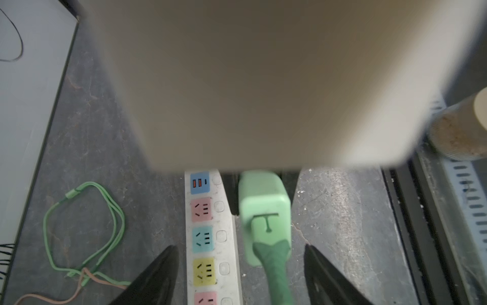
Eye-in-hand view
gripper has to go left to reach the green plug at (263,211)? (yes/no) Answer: No
